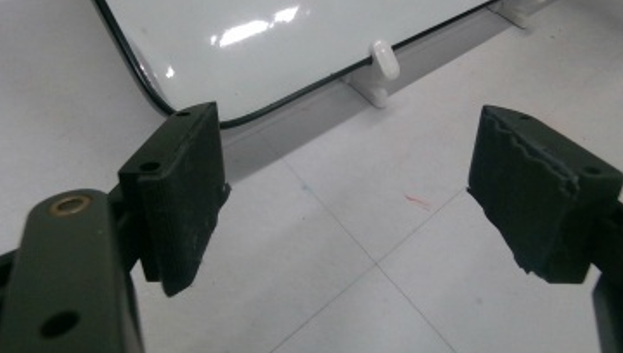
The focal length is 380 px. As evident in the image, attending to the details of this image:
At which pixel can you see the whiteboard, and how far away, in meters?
(305,26), 0.181 meters

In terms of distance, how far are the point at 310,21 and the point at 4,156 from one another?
0.16 metres

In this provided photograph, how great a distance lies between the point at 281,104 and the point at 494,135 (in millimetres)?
105

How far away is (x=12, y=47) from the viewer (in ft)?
0.72

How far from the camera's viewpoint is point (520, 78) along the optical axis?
0.26 metres

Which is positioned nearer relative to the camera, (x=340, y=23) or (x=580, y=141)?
(x=340, y=23)

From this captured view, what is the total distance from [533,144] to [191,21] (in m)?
0.14

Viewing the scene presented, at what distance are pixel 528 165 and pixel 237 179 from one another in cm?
13.4

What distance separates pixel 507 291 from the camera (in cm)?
17.0

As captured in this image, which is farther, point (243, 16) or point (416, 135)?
point (416, 135)

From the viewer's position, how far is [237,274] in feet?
0.53

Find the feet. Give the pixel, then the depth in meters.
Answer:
(381,61), 0.199 meters

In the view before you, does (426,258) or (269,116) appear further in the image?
(269,116)

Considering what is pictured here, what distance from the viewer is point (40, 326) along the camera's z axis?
53mm

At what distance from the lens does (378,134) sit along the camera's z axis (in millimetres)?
215

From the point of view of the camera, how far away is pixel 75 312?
55mm

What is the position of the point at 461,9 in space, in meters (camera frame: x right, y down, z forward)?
(0.099, -0.110, 0.239)

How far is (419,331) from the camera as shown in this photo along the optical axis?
0.16 m

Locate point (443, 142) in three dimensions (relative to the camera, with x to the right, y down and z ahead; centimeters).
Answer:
(7.8, -2.0, 21.8)
